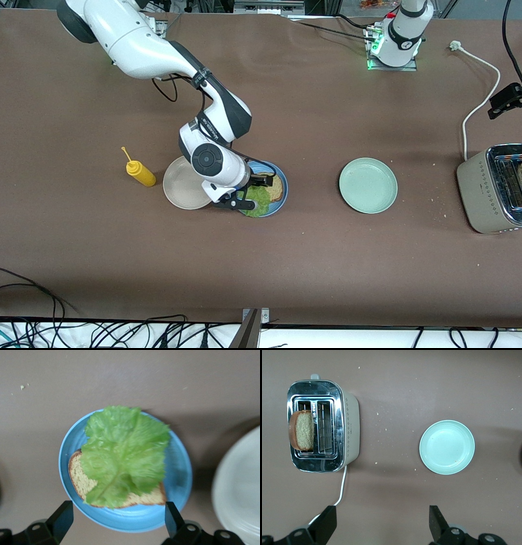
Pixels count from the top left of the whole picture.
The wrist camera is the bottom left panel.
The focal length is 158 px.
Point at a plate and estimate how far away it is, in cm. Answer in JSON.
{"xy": [178, 484], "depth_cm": 21.4}
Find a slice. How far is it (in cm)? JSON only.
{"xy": [82, 480], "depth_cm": 22.8}
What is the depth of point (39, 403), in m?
0.244
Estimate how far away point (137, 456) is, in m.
0.194
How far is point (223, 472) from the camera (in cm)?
18.7
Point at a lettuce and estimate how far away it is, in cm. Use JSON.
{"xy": [124, 451], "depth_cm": 19.5}
